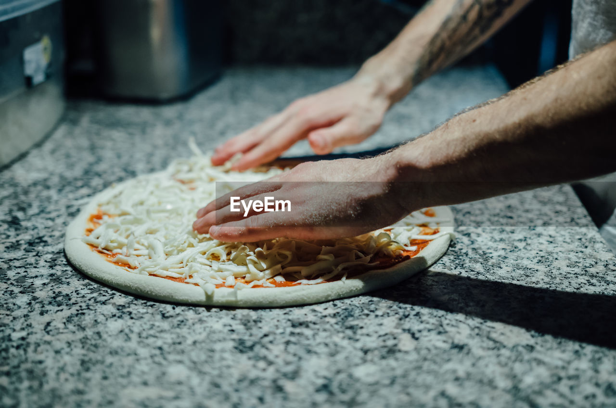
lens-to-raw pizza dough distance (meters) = 0.601
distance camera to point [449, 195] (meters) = 0.580
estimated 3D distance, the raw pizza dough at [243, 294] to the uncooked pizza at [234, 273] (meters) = 0.035
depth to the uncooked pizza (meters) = 0.631
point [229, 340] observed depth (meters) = 0.569
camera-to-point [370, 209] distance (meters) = 0.607
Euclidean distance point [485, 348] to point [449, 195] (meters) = 0.118
